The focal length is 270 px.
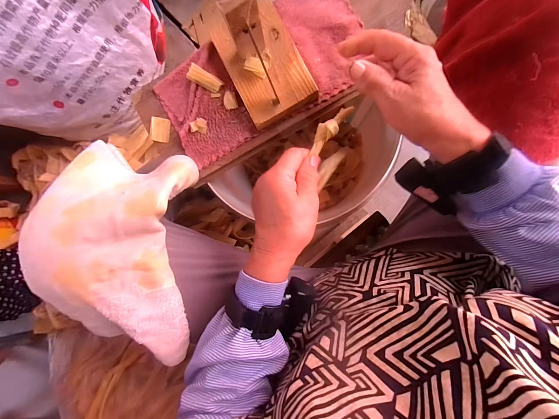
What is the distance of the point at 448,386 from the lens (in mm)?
171

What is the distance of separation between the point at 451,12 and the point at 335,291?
15.93 inches

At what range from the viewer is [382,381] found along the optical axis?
0.20m

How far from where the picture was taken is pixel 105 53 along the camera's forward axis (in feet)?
1.59

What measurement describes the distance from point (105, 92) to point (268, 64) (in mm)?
386

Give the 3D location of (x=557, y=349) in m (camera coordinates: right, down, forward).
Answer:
(0.166, 0.084, 0.159)

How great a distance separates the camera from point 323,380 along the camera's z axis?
0.22 m

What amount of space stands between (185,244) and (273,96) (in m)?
0.22

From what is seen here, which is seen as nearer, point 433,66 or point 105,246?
point 433,66

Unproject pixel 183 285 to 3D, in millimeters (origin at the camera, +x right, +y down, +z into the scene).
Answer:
(-112, 89, 311)

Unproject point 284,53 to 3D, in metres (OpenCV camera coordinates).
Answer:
(0.006, -0.196, 0.334)

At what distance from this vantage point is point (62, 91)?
47.9 cm

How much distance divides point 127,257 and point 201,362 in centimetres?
13.2

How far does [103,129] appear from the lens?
23.85 inches

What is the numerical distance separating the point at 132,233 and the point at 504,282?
40.4 cm

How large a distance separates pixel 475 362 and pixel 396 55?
0.25 meters

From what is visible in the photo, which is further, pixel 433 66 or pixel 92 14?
pixel 92 14

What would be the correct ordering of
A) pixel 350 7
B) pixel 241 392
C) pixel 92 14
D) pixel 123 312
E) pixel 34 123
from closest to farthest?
pixel 241 392 < pixel 123 312 < pixel 350 7 < pixel 92 14 < pixel 34 123

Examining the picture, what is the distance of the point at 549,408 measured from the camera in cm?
12.9

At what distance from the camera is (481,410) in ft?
0.51

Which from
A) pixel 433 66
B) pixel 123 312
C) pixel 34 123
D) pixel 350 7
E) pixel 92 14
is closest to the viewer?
pixel 433 66

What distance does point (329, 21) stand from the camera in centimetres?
33.6

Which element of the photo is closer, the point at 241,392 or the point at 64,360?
the point at 241,392
